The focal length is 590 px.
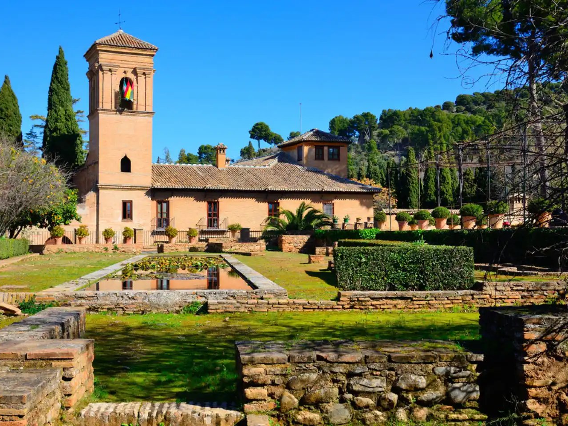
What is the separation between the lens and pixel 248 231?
108 feet

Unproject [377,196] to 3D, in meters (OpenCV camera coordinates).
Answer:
(8.20, -1.42, 51.98)

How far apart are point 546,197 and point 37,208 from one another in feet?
77.6

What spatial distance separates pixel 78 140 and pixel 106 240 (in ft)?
40.5

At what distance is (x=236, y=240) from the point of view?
3294 centimetres

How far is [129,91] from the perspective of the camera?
33.9 m

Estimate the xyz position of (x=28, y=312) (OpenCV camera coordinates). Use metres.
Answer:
(-4.40, 1.71, 9.91)

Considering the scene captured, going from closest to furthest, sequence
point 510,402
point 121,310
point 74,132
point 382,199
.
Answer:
point 510,402, point 121,310, point 74,132, point 382,199

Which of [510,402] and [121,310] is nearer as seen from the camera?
[510,402]

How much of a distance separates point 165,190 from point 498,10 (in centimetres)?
3036

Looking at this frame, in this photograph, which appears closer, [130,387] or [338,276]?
[130,387]

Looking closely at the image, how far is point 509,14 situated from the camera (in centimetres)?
628

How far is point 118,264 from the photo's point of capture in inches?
686

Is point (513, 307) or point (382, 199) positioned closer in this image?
point (513, 307)

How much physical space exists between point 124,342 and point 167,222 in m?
27.4

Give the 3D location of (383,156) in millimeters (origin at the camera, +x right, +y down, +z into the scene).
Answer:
(13315, -7525, 79579)

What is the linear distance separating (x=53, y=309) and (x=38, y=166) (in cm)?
2148

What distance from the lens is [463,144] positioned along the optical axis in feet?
17.1

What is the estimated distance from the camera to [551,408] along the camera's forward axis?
4456mm

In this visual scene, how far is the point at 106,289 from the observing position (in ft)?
37.9

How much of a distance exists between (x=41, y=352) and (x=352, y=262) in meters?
8.09

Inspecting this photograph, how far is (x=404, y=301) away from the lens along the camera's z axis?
426 inches

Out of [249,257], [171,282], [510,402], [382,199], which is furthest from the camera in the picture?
[382,199]
